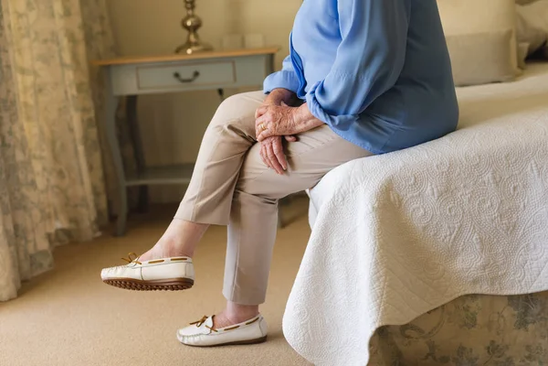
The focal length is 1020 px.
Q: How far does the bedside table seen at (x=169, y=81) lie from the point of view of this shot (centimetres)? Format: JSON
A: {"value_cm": 396.8}
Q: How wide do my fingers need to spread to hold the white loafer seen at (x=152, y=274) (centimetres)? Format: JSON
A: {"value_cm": 7.9}
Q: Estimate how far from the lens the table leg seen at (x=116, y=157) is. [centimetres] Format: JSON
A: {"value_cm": 410.6}
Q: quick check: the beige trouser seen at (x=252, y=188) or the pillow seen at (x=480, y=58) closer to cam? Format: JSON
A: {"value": "beige trouser"}
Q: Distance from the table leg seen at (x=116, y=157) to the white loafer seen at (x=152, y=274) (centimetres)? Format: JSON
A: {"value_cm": 141.1}
